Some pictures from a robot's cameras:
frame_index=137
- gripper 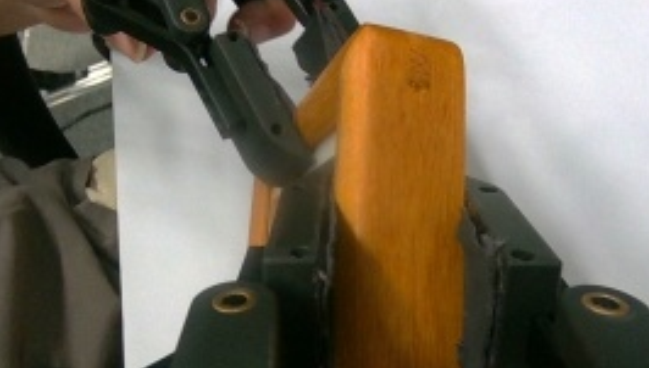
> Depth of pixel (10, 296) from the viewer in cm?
30.5 cm
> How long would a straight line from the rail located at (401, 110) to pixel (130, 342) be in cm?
21.2 cm
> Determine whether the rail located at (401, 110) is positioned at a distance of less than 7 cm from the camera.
nope
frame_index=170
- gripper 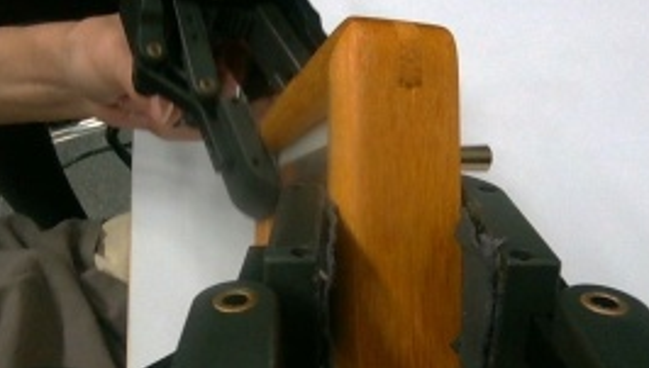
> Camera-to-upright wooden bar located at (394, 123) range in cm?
8.9 cm
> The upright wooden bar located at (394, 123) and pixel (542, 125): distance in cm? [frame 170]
26.4 cm
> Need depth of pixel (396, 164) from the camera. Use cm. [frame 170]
8.9 cm
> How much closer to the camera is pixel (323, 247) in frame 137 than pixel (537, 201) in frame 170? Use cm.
20.7 cm
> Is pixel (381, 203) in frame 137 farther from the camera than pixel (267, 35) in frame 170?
nope
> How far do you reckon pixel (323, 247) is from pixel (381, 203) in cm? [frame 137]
1.4 cm
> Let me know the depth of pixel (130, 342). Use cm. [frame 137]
25.2 cm
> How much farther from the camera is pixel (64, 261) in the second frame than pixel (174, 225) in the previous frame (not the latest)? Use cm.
9.1 cm
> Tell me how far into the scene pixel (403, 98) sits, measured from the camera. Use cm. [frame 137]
9.1 cm
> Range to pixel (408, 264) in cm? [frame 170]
8.7 cm
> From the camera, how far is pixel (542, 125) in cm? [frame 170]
32.2 cm
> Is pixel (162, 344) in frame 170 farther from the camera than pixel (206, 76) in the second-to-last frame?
yep
